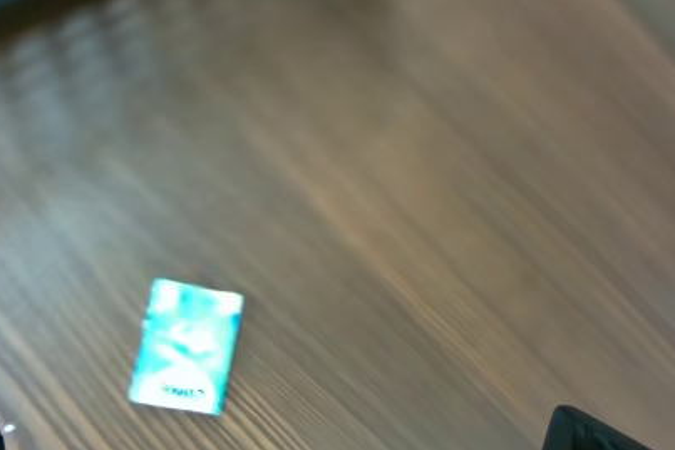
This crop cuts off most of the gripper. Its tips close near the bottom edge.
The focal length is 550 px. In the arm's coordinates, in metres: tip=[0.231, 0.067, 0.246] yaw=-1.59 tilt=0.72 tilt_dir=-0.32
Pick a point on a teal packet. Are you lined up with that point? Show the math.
Teal packet: pixel (185, 345)
Spot straight below the gripper: (169, 388)
Gap right in the image ≈ 0.008 m
Gap up in the image ≈ 0.025 m
Image right, in the arm's axes = (cos(yaw), sin(yaw)) = (cos(-1.59), sin(-1.59)) = (-0.019, -1.000)
Image up, in the arm's axes = (-sin(yaw), cos(yaw)) = (1.000, -0.019)
Move = gap right × image right + gap up × image up = 0.008 × (-0.019, -1.000) + 0.025 × (1.000, -0.019) = (0.025, -0.008) m
Target = tip + move = (0.231, 0.067) + (0.025, -0.008) = (0.256, 0.059) m
Length of the move = √(0.025² + (-0.008)²) = 0.026 m
Lined up (within 0.02 m)? 0.026 ≥ 0.02, so no
